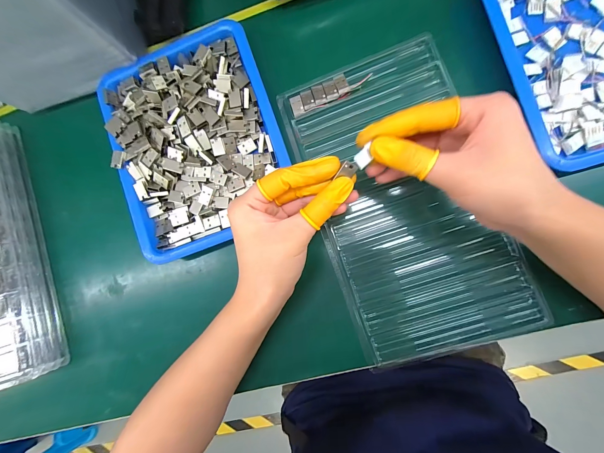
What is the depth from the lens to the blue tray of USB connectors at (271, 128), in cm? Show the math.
Edge pixels: (158, 48), (231, 238)
Real size across the view ≈ 21.0 cm
Size in the image = sqrt((231 - 158)^2 + (238 - 48)^2) = 204 px
Focal length ≈ 260 px
Distance from the camera = focal length * real size / size in the image = 260 * 21.0 / 204 = 26.8 cm
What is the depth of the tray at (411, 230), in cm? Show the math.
Edge pixels: (343, 67), (462, 349)
Real size across the view ≈ 29.9 cm
Size in the image = sqrt((462 - 343)^2 + (349 - 67)^2) = 306 px
Distance from the camera = focal length * real size / size in the image = 260 * 29.9 / 306 = 25.4 cm
